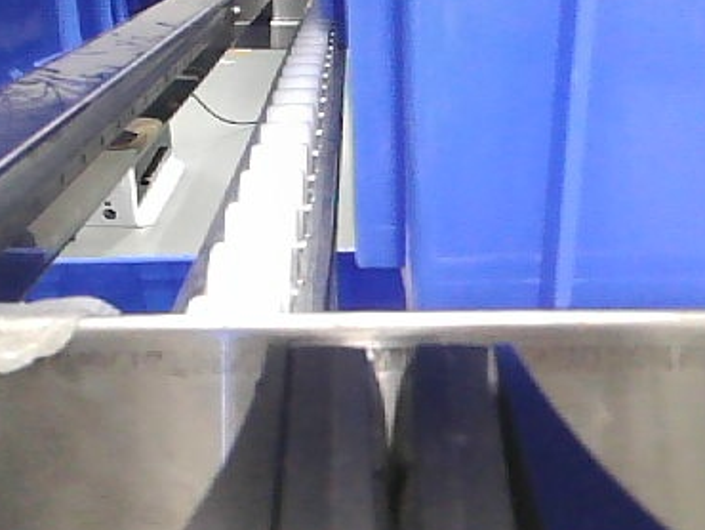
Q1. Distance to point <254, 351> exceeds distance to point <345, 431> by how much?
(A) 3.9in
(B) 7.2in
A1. (A) 3.9in

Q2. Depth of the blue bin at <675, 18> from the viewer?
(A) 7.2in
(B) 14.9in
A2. (A) 7.2in

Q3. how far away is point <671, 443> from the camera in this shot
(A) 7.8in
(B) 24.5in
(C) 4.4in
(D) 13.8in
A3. (A) 7.8in

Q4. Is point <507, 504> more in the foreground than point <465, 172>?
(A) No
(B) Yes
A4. (B) Yes

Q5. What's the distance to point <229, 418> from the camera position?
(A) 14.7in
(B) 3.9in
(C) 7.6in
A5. (C) 7.6in

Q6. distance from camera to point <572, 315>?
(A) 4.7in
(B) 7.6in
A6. (B) 7.6in

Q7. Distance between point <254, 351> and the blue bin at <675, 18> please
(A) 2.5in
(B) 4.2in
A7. (B) 4.2in

